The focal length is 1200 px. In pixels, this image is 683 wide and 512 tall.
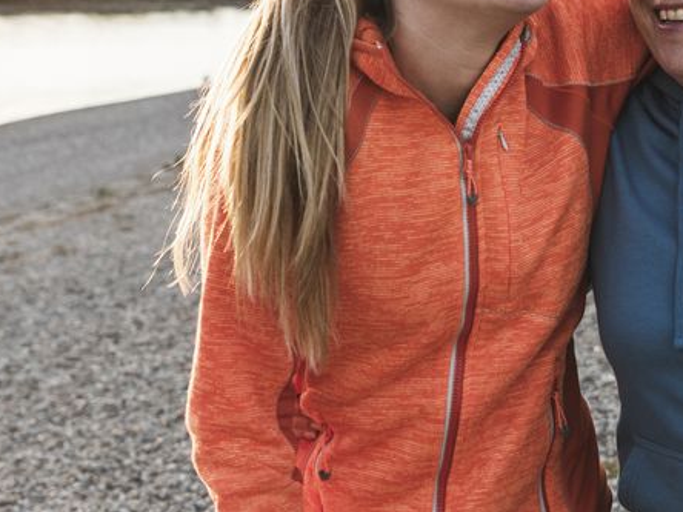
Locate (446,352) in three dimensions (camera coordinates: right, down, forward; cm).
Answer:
(19, 17, 210)

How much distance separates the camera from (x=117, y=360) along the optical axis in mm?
10211

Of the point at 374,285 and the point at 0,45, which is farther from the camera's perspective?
the point at 0,45

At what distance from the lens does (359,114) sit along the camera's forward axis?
2.09 meters

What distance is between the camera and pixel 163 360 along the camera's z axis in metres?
10.1

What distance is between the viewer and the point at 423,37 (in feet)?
7.04

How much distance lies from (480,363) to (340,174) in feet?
1.37

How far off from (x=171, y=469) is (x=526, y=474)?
5.71m

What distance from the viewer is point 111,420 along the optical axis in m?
8.70

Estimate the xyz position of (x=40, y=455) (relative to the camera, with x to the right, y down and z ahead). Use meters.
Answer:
(-1.99, 1.33, 8.13)

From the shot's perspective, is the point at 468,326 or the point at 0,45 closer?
the point at 468,326

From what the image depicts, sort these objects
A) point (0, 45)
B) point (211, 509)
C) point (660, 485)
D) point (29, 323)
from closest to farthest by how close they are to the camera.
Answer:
point (660, 485) < point (211, 509) < point (29, 323) < point (0, 45)

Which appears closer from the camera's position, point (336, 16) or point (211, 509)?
point (336, 16)

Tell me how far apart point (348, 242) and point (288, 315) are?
0.57ft

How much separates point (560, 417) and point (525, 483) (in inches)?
6.1

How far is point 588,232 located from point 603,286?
147 mm

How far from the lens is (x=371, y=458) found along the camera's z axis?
7.08 feet

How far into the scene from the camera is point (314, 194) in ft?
6.51

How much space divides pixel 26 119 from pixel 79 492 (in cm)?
2831

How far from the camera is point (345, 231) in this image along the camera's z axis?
81.5 inches

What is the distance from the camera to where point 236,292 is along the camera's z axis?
6.63 feet

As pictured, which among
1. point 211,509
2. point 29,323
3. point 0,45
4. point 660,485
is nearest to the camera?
point 660,485

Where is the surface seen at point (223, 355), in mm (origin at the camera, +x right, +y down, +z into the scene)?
(-196, 168, 2042)
